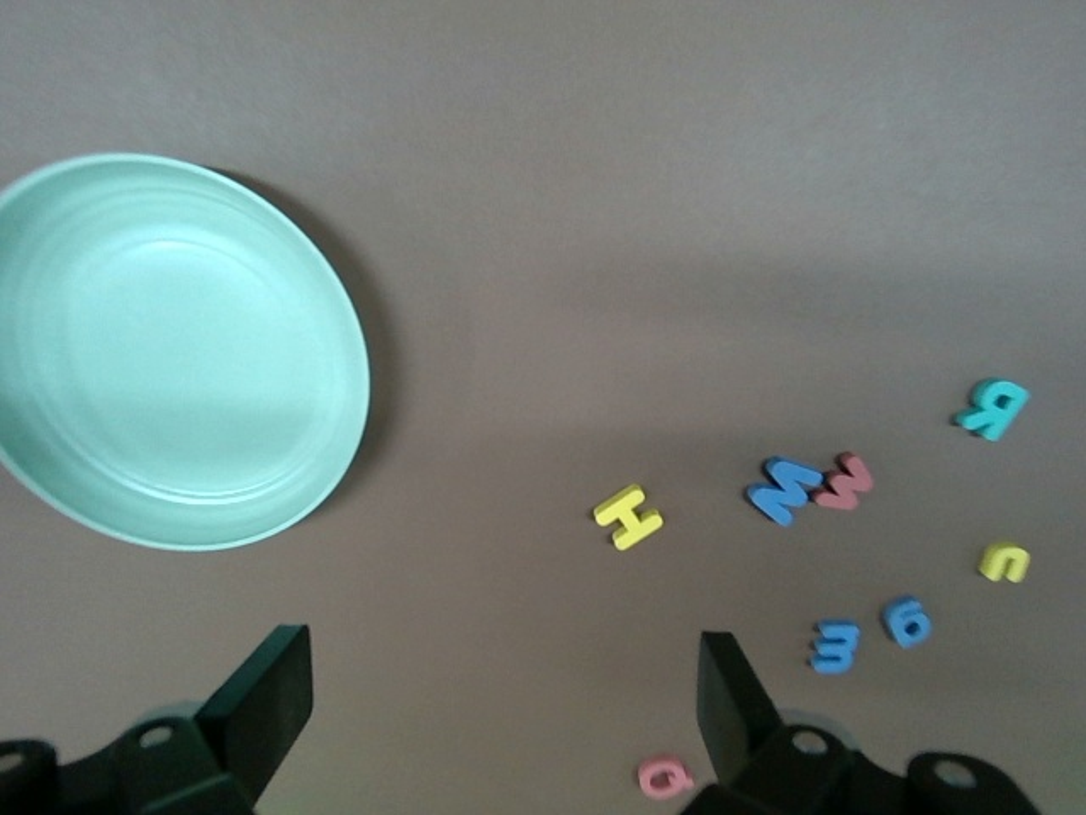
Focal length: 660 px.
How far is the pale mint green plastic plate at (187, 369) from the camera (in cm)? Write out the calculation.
True size ≈ 20.0 cm
Edge pixels: (184, 163), (184, 549)
Size in pixels = 549 − 163 = 386 px
Distance = focal length × true size / size in pixels = 660 × 20.0 / 386 = 34.2 cm
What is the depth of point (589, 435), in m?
0.374
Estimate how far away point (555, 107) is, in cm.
31.7
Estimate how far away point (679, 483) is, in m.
0.388
